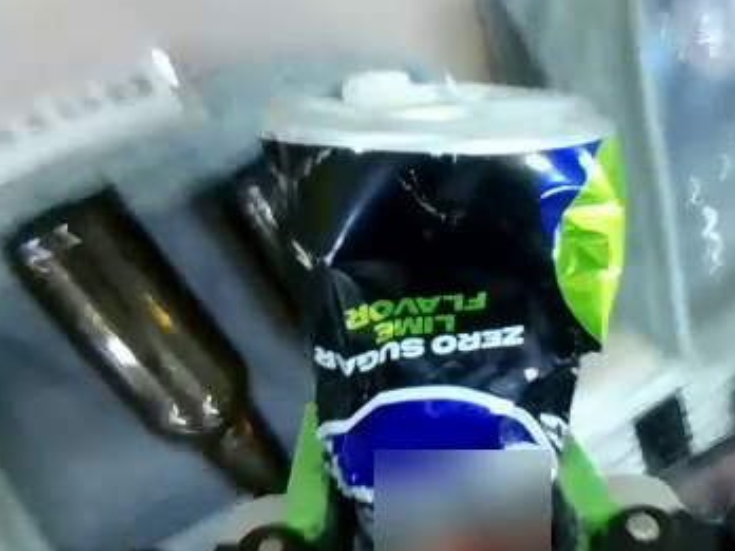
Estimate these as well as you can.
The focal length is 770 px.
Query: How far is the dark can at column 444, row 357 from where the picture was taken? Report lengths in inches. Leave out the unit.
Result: 4.2
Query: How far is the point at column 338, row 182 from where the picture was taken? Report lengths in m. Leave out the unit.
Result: 0.103
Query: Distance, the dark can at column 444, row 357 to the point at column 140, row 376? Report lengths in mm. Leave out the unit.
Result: 222
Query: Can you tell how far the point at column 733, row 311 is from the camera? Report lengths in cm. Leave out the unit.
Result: 38.9
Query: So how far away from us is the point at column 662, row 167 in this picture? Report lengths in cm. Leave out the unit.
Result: 29.5
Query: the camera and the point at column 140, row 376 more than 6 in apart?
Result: yes
